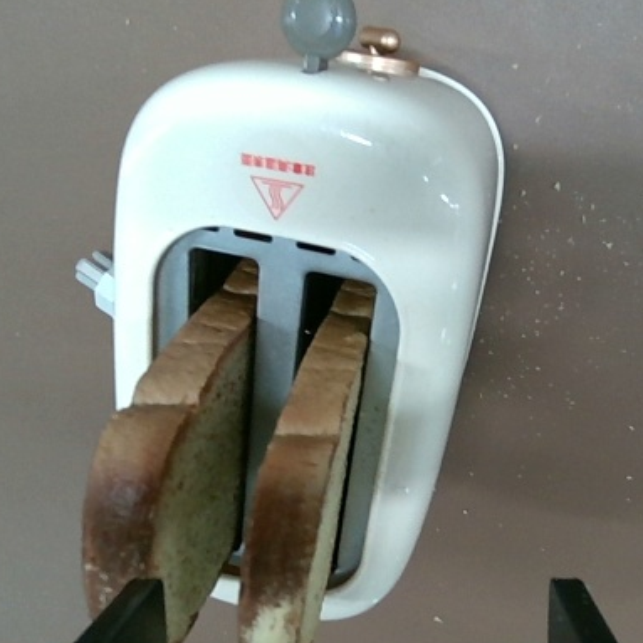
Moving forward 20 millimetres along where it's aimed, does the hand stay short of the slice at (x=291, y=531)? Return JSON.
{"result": false}

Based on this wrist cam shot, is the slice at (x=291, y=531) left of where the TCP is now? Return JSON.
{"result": true}

